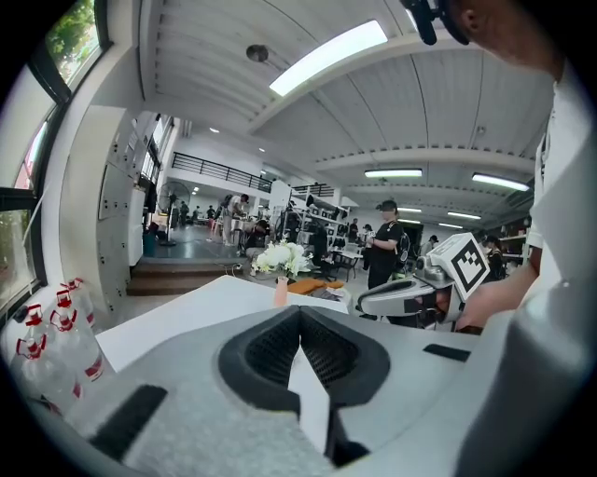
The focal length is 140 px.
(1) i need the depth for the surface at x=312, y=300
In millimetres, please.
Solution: 704
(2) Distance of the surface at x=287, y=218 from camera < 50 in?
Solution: no
